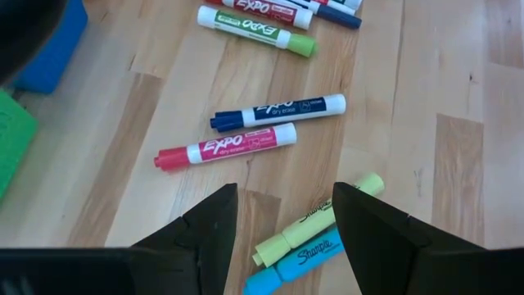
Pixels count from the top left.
(1) Of the red marker at 228,147 or the yellow marker at 318,220, which one would someone be wrong to call the one on the left in this photo?
Solution: The yellow marker
(2) If the red marker at 228,147 and the yellow marker at 318,220 were packed into a tray keeping their left-to-right order from the photo, which end would the red marker at 228,147 go in, right or left?
Solution: Left
